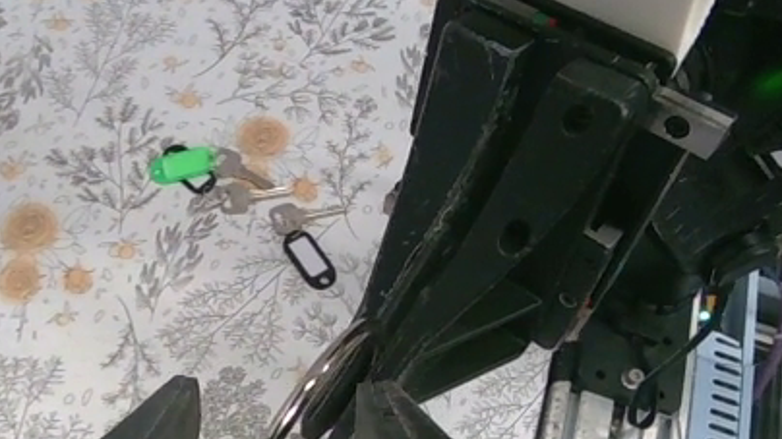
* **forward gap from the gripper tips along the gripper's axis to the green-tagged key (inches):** 14
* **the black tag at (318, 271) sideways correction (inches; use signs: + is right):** 1
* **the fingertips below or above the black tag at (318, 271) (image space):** below
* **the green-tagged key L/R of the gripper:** left
